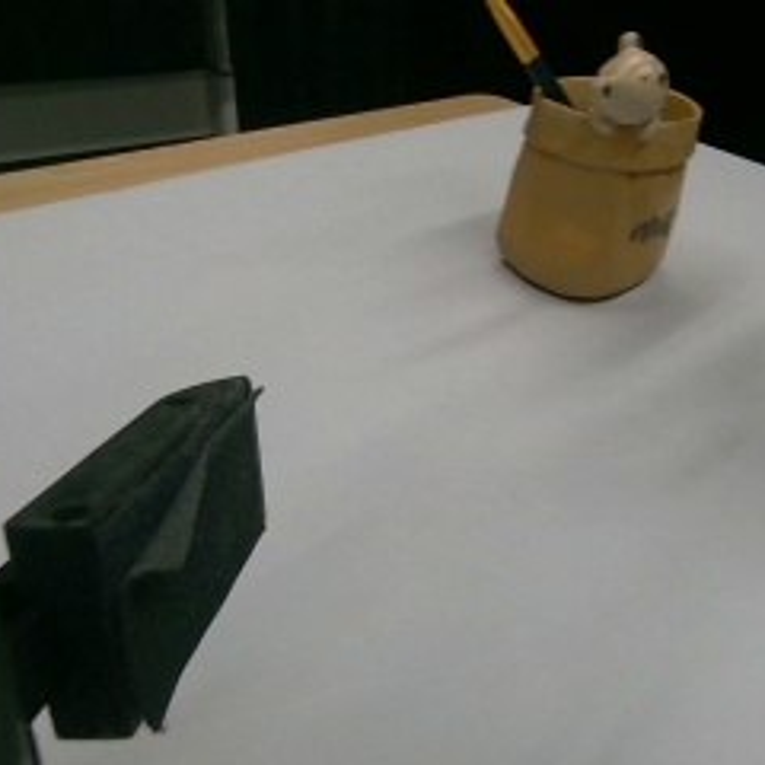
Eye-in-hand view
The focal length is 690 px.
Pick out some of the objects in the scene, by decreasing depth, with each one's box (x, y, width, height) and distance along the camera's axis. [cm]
1. yellow pencil holder: [497, 76, 204, 224], 28.5 cm
2. yellow pencil: [488, 0, 83, 105], 27.1 cm

